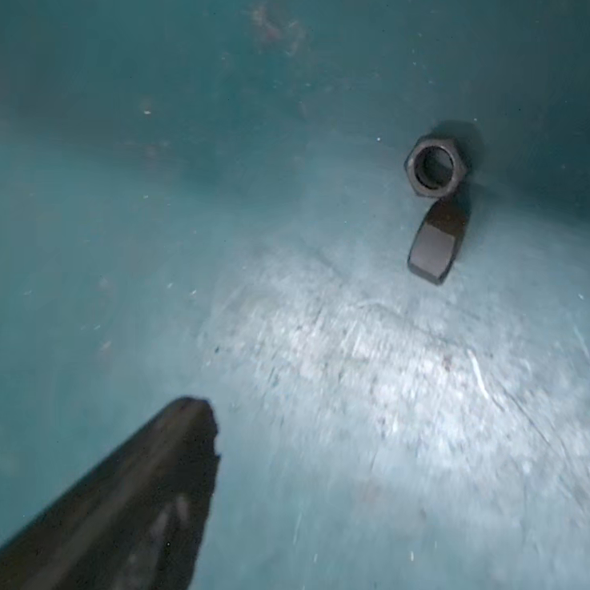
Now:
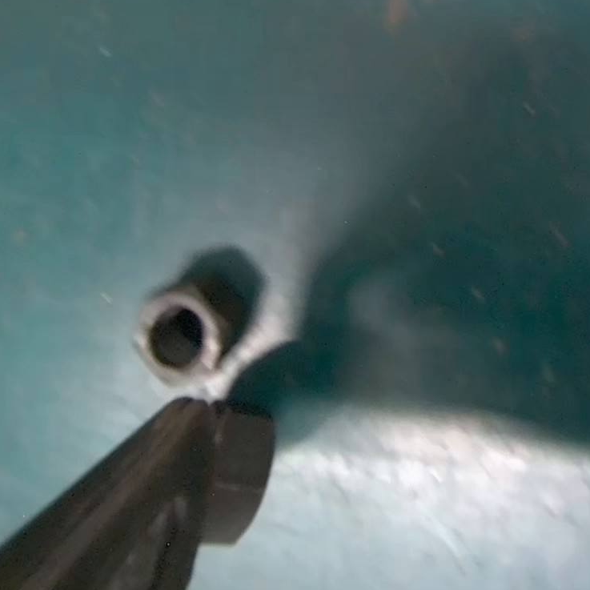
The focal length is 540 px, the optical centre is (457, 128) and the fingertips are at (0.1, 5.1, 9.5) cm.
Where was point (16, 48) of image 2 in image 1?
out of view
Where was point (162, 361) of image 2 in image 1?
[420, 181]
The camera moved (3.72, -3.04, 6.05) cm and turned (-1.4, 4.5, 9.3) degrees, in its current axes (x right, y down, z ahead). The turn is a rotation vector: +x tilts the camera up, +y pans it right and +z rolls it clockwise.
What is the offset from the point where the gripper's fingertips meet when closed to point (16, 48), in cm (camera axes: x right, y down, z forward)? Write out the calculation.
Match in image 1: out of view, so can't triangulate
Depth by eye ≈ 11.8 cm
Right of the camera ≈ -9.7 cm
Down from the camera ≈ -1.6 cm
Offset = (right, down, depth) − fingertips = (-9.7, -1.6, 11.8) − (0.1, 5.1, 9.5) = (-9.8, -6.7, 2.3) cm
Would closing now pinch that exact spot? no
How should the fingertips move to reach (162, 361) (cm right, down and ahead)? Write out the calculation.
Match in image 1: (420, 181)
Lens distortion: small
With the camera's turn undone = (420, 181) rotated by (1.4, -4.5, -9.3) degrees = (385, 177)
Parallax in x = 385 − 162 = 223 px
Pixels from centre = 385 − 457 = -72 px
Depth = (focal length × move right − pixels from centre × move ahead) ÷ parallax = (540 × 3.72 − (-72) × 6.05) ÷ 223 = (2008.8 − (-435.6)) ÷ 223 = 2444.4 ÷ 223 = 11.0 cm
Right of the camera ≈ -6.0 cm
Down from the camera ≈ 4.4 cm
Offset = (right, down, depth) − fingertips = (-6.0, 4.4, 11.0) − (0.1, 5.1, 9.5) = (-6.1, -0.7, 1.5) cm
Would closing now pinch that exact spot? no
